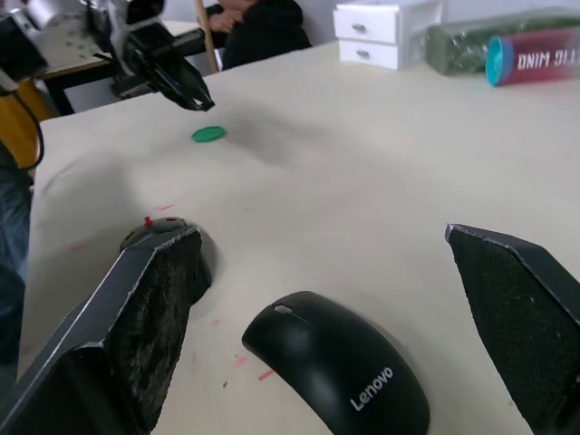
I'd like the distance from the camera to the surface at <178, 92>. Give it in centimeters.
roughly 34.4 centimeters
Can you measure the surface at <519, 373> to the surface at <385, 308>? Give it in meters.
roughly 0.155 meters
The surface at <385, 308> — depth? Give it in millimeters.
roughly 223 millimeters
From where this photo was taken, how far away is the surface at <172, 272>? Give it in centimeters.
roughly 8.0 centimeters
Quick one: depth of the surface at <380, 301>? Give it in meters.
roughly 0.229 meters
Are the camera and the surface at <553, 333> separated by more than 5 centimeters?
yes
